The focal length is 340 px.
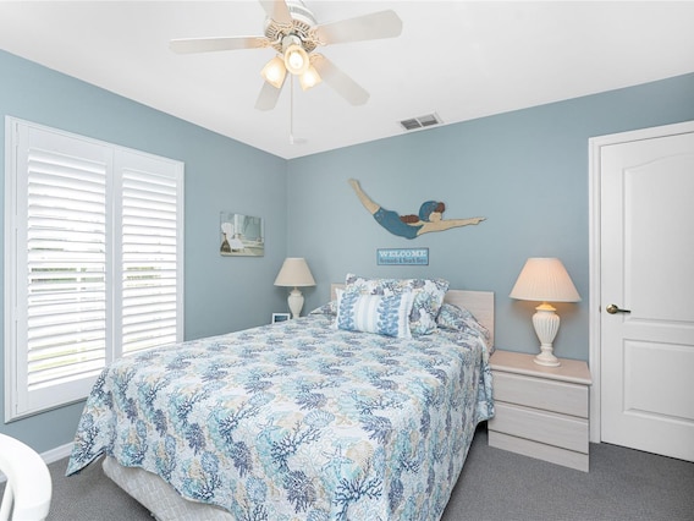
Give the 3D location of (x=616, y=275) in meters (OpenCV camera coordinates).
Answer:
(1.96, 0.11, 2.46)

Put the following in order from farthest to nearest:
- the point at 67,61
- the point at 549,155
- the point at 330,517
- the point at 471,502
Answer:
the point at 549,155 → the point at 67,61 → the point at 471,502 → the point at 330,517

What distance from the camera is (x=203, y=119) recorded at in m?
3.09

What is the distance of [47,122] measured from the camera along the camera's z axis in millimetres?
2285

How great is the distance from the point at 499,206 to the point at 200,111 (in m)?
2.66

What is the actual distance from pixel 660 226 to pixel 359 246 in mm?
2435

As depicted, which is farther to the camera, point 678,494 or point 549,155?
point 549,155

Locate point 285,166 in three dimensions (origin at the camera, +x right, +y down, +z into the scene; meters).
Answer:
(-0.75, -1.15, 4.21)

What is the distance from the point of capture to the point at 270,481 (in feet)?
3.84

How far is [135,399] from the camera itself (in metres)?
1.68

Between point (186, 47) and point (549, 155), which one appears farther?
point (549, 155)

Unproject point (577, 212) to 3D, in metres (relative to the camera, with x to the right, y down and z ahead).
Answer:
(1.76, -0.37, 2.58)

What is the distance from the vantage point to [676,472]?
211 centimetres

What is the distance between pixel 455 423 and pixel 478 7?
6.99 feet

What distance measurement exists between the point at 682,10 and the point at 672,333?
1908 millimetres

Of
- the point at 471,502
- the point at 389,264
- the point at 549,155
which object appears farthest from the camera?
the point at 389,264

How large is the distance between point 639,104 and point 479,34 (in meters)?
1.42

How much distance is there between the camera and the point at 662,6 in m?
1.69

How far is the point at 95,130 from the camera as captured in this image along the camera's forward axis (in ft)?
8.25

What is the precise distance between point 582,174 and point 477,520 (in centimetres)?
242

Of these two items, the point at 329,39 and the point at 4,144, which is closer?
the point at 329,39

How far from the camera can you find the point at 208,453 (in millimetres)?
1366

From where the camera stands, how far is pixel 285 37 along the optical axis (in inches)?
61.3
